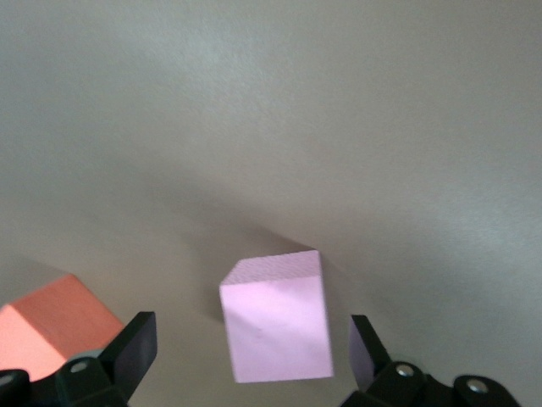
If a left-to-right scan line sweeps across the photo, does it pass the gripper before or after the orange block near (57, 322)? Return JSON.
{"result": "after"}

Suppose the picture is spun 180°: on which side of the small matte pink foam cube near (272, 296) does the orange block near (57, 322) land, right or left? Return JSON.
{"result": "right"}

